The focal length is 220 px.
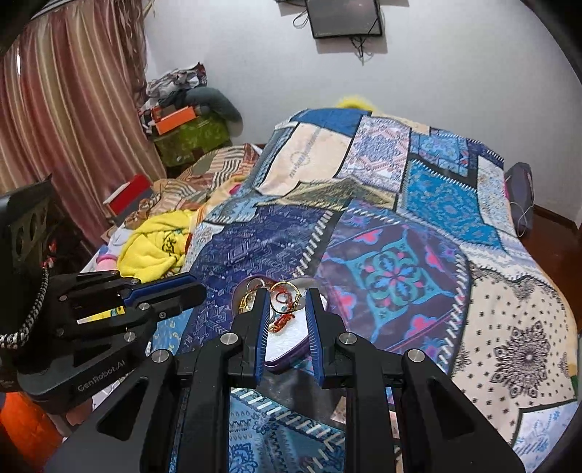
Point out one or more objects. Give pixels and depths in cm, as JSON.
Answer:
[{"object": "patchwork bedspread", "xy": [399, 218], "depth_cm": 30.4}, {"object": "heart-shaped purple tray", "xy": [291, 358], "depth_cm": 18.7}]

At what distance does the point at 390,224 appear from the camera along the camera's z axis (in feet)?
0.94

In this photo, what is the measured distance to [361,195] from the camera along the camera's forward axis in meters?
0.37

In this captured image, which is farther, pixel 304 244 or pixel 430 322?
pixel 304 244

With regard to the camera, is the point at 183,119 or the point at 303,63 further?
the point at 183,119

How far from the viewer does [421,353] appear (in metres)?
0.06

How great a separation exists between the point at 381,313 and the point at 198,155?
1.27 m

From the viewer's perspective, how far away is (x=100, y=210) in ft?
4.19

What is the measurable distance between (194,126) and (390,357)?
1.67 m

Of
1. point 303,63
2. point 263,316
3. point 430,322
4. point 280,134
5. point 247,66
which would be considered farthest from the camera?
point 247,66

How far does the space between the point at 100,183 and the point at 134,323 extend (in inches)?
71.79

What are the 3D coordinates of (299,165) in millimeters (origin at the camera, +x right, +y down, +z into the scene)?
(40, -196, 562)

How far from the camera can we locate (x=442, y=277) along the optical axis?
0.719ft

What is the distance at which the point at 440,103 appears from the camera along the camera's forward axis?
87.5cm

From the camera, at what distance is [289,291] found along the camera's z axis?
230mm

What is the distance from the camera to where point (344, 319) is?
0.23 m

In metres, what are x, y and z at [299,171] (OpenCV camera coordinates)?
(0.041, -0.177, 0.554)

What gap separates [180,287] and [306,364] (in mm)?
142
